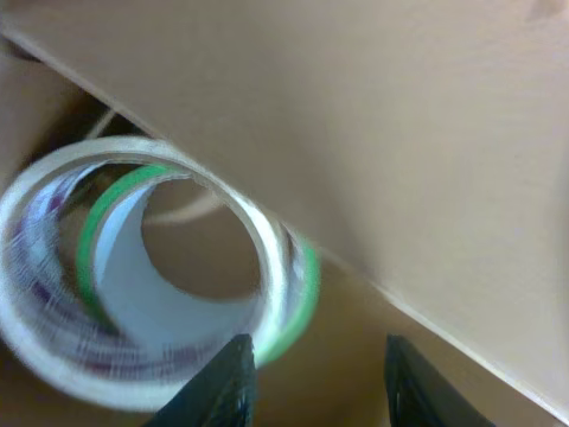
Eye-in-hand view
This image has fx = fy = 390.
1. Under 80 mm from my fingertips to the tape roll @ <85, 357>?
no
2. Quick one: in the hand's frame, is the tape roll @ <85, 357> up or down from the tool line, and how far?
36 mm down
